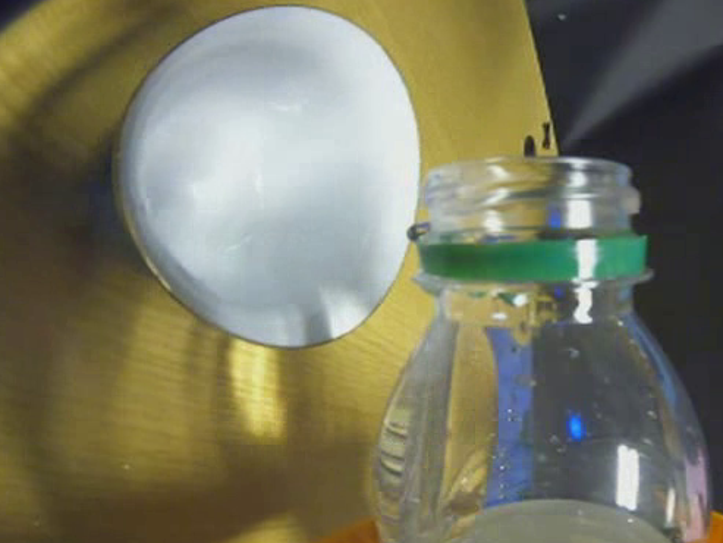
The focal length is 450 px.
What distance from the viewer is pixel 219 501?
0.368 feet

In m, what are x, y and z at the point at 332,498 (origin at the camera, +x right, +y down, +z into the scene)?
(-0.020, 0.098, 0.156)

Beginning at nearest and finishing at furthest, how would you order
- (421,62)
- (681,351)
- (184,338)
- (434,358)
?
(434,358) < (184,338) < (421,62) < (681,351)

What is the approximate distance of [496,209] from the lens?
0.070m

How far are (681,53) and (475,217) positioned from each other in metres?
0.505

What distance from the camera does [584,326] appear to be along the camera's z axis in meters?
0.065

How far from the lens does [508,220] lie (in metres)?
0.069

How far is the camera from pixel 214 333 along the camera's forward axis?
0.123m

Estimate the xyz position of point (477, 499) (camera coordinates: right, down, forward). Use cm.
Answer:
(1.7, 4.3, 6.4)

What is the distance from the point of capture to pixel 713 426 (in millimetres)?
260

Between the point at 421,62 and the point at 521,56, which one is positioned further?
the point at 521,56

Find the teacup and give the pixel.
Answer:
(270,176)

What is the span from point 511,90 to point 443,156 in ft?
0.534

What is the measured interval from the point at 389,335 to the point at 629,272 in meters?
0.143

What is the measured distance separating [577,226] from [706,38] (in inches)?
20.01

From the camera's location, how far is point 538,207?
0.067m

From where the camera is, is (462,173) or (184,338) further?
(184,338)

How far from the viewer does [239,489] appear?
0.121 meters
